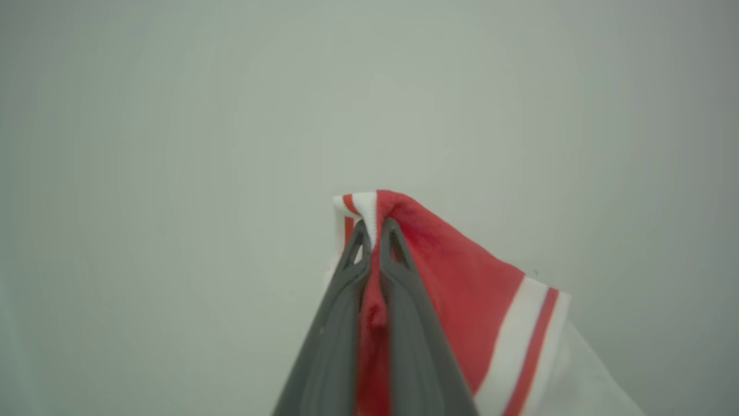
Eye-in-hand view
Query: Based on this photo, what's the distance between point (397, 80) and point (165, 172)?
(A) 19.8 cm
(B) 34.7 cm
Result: B
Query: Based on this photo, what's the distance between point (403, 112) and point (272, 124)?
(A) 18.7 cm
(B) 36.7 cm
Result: A
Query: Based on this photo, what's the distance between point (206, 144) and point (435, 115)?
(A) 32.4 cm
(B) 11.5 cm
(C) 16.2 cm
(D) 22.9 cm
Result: A
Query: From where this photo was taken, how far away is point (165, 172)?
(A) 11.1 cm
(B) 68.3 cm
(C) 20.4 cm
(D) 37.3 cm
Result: D
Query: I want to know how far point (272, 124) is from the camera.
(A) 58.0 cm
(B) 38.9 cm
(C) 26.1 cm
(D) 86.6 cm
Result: B
